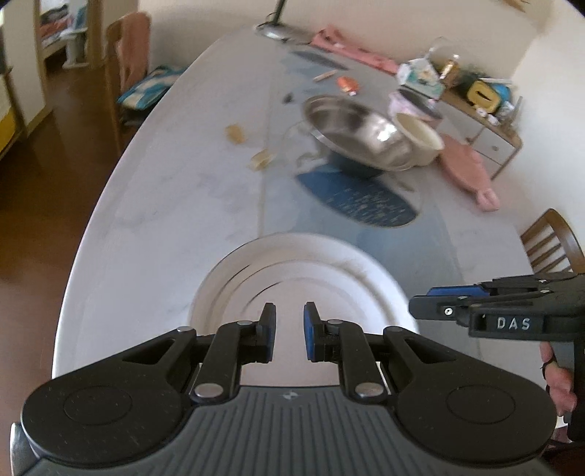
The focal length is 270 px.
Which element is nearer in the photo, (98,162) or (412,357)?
(412,357)

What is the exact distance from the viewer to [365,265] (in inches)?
10.74

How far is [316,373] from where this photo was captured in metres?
0.226

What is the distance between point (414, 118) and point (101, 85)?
2.426 meters

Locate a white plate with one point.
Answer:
(304, 271)

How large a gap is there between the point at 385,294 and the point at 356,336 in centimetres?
19.1

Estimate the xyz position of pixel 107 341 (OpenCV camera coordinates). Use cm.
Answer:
(-16.2, 8.6, 19.4)

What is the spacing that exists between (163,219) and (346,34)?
118.7cm

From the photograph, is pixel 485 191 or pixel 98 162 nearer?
pixel 485 191

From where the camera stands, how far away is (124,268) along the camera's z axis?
0.235 m

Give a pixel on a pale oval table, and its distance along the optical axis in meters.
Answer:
(165,205), 0.286 meters

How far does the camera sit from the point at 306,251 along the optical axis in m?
0.270

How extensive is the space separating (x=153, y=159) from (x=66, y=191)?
123.4 cm

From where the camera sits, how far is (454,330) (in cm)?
29.8

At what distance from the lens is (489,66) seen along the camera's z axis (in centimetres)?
92.1

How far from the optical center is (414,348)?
0.270 feet

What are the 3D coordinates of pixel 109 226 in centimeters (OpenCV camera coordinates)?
(-19.6, -1.9, 25.2)

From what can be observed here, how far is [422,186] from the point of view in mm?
452

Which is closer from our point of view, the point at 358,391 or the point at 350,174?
the point at 358,391
